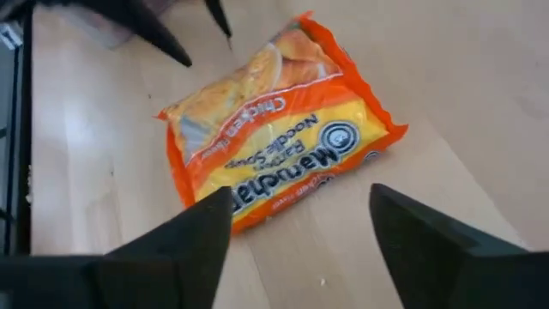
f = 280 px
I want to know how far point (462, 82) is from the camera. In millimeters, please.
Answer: about 179 mm
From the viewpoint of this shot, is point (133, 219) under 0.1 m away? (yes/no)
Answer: no
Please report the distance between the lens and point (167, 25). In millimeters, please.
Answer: about 291 mm
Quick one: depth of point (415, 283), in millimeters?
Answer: about 78 mm
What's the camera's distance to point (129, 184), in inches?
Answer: about 9 in
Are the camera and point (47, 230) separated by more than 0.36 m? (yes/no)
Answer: no
